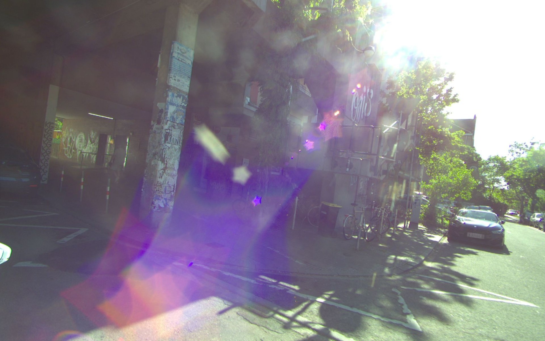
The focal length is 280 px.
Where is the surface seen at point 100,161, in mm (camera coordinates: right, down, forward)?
(-12052, -1120, 19513)

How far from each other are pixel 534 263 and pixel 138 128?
18.7 meters

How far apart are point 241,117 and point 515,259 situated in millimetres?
10675

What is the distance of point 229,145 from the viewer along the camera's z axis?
12.1m

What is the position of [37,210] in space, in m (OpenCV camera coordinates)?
(-5.86, 0.76, 6.96)

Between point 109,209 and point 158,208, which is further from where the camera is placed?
point 109,209

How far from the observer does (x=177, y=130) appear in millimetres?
6049

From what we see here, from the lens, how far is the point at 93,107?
45.5 feet

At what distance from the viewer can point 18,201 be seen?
24.7ft

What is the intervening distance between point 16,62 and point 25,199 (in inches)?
349

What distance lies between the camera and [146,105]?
1313 centimetres

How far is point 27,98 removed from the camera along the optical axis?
11526mm

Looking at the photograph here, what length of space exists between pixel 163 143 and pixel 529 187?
5684 cm

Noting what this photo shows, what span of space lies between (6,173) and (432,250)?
11852 mm

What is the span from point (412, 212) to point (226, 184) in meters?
10.4

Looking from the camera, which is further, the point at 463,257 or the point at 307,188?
the point at 307,188

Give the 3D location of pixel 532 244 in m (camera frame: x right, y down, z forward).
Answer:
(12.99, 3.20, 14.06)

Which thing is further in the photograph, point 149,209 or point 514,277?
point 514,277

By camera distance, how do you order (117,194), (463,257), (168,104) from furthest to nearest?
(117,194)
(463,257)
(168,104)

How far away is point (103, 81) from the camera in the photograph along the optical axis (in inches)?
455

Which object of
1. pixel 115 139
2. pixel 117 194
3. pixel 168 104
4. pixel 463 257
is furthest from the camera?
pixel 115 139

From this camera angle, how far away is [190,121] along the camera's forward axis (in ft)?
43.5

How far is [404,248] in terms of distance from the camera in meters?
8.21
